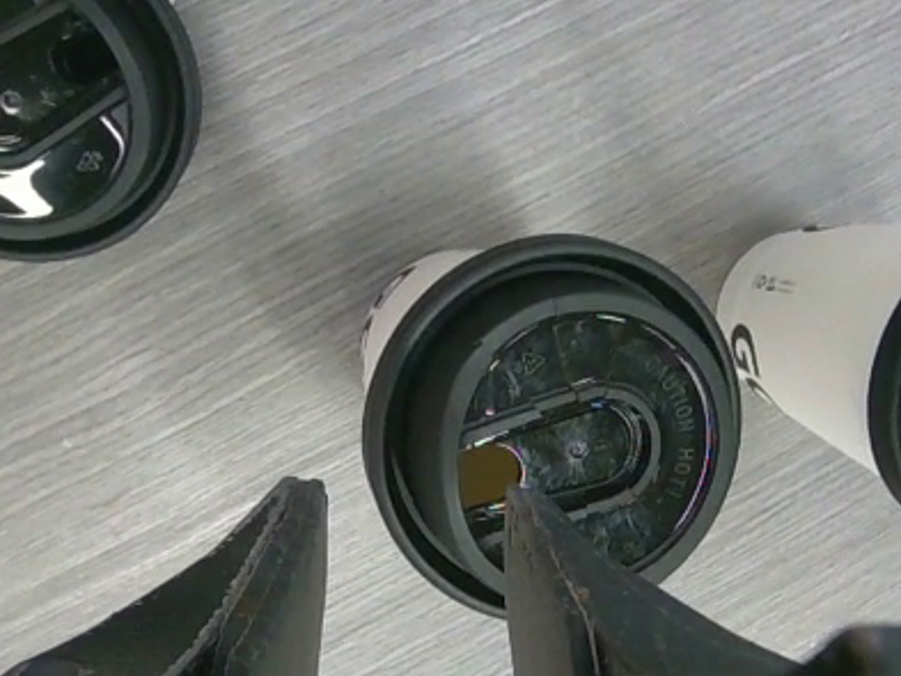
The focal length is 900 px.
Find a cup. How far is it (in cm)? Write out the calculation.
Location: (551, 363)
Edge pixels: (363, 448), (737, 392)
Size in pixels = sqrt((737 - 363)^2 + (448 - 392)^2) = 378 px
Physical size ≈ 8.4 cm
Distance from the camera = focal length * physical size / size in pixels = 900 * 8.4 / 378 = 20.0 cm
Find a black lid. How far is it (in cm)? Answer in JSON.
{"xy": [14, 88], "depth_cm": 22.2}
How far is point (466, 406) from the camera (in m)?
0.180
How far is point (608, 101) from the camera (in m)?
0.299
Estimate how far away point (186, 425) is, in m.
0.295
